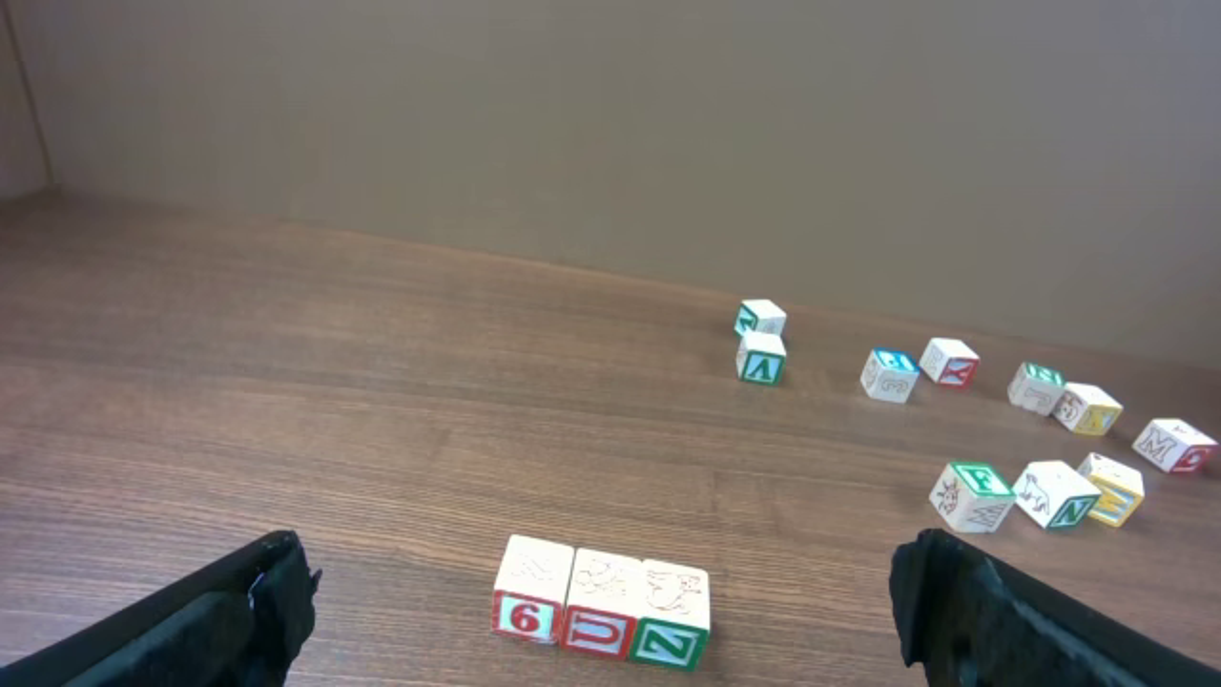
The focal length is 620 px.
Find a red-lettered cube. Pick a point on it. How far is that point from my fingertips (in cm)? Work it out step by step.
Where the fingertips would meet: pixel (606, 564), depth ≈ 9.5 cm
Red-lettered cube: pixel (537, 563), depth ≈ 26.5 cm
Forward = object depth - fingertip depth = 26.5 - 9.5 = 17.0 cm
Right of the fingertips ≈ -3.2 cm
Down from the fingertips ≈ 6.0 cm
Distance = √(forward² + right² + down²) = √(17.0² + (-3.2)² + 6.0²) = 18.3 cm
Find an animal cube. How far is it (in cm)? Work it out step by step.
Position in the image: (1057, 495)
Edges: (1034, 517), (1073, 470)
Size in the image = √((1073 - 1034)² + (517 - 470)²) = 61 px
Real size ≈ 3.8 cm
Distance from the camera = focal length · real size / size in the image = 620 · 3.8 / 61 = 38.6 cm
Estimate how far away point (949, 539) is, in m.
0.087
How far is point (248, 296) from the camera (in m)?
0.471
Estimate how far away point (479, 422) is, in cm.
38.7
